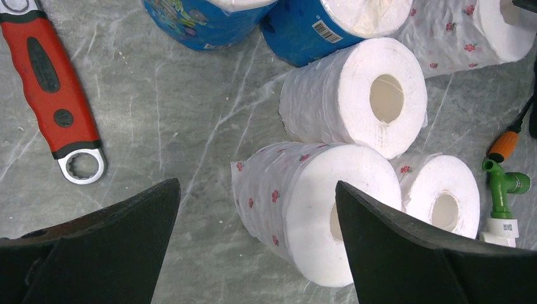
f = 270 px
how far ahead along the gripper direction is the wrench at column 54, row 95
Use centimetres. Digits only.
8.3
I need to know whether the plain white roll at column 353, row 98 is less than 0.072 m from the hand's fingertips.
no
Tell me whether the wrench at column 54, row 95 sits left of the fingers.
yes
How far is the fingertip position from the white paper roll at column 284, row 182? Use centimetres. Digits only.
5.0
